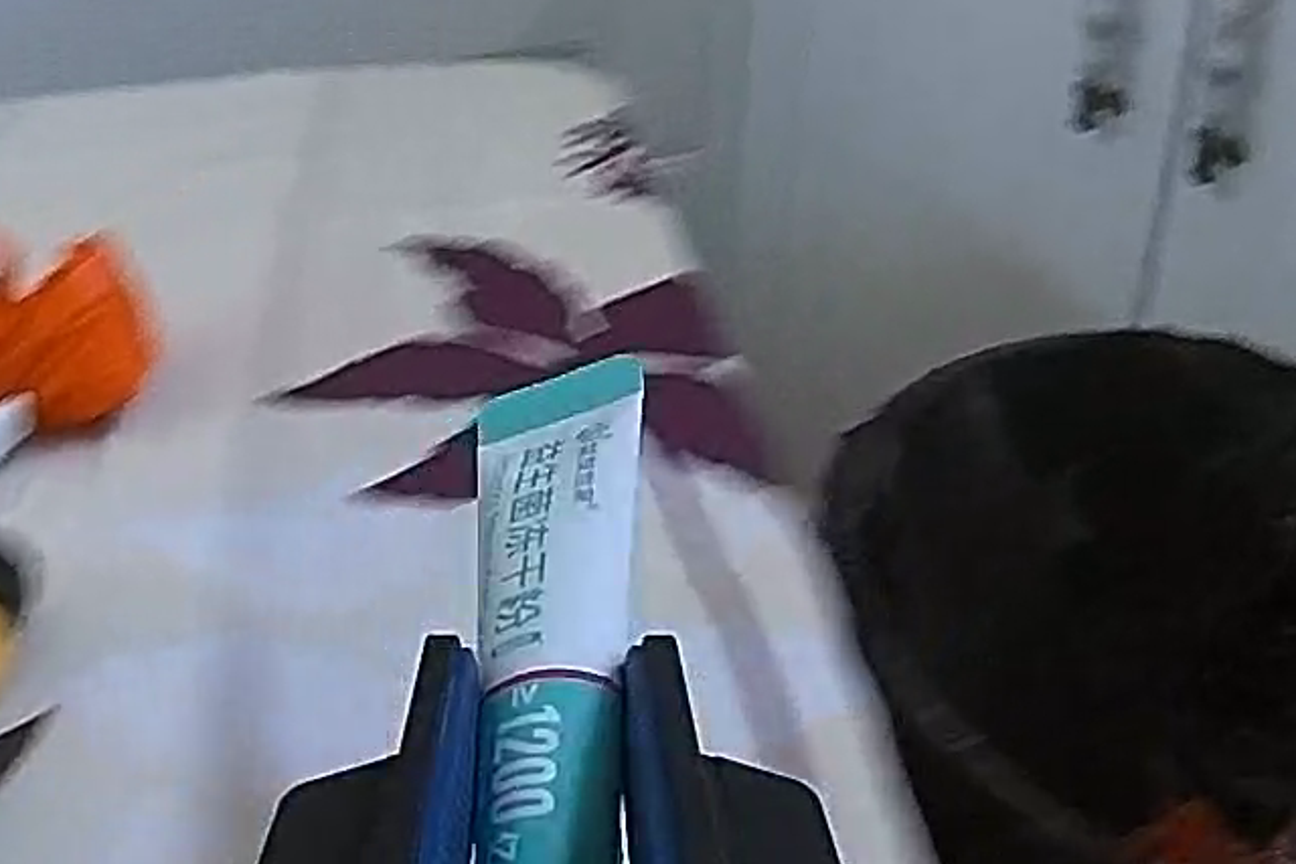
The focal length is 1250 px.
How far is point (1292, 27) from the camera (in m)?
0.458
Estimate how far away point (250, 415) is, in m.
0.273
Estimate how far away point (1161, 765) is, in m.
0.423
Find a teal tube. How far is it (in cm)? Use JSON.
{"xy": [565, 438], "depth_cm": 15.4}
